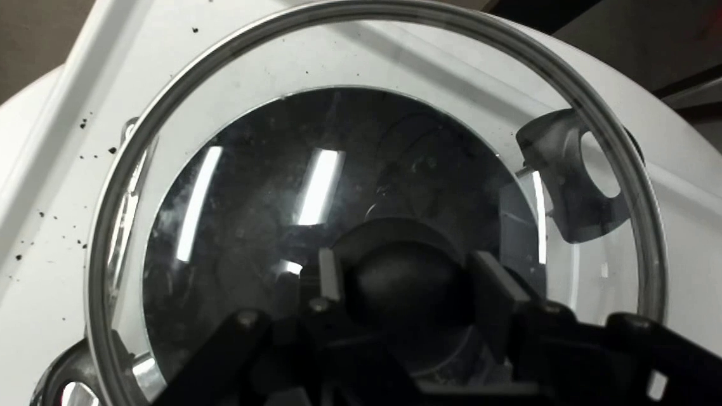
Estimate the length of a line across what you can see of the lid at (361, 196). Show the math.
Actual size ≈ 25.3 cm
Opposite edges: (93, 234), (642, 158)
Apparent size = √((642 - 93)² + (234 - 158)²) = 554 px
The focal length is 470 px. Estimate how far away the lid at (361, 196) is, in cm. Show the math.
Depth = focal length × actual size / apparent size = 470 × 25.3 / 554 = 21.5 cm
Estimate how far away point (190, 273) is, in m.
0.218
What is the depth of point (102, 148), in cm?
39.1
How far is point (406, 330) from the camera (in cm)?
16.3
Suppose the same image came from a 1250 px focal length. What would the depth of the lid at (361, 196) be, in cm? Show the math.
Depth = focal length × actual size / apparent size = 1250 × 25.3 / 554 = 57.1 cm
